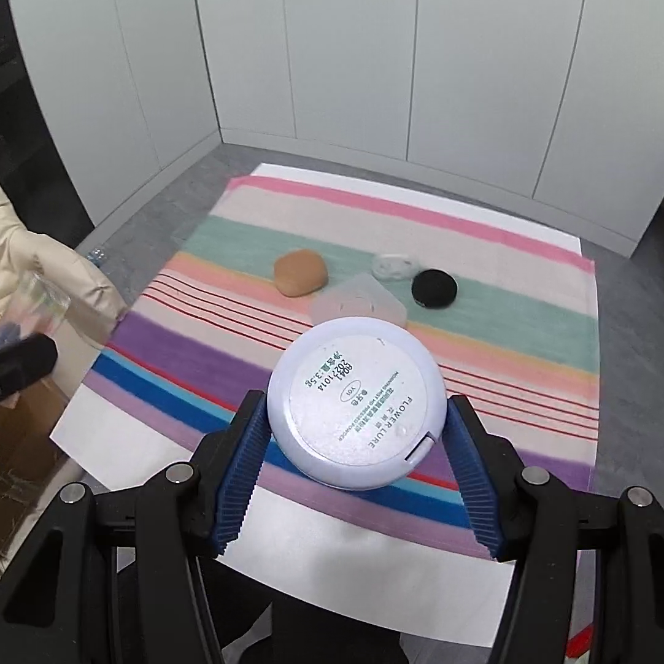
Q: What's the round white compact's width?
A: 55mm
Q: What's the black round cap's width?
A: 54mm
Q: What depth would a depth sensor at the camera report for the black round cap?
A: 431mm
Q: Which object lies further away from the lens, the round white compact or the striped cloth?
A: The striped cloth
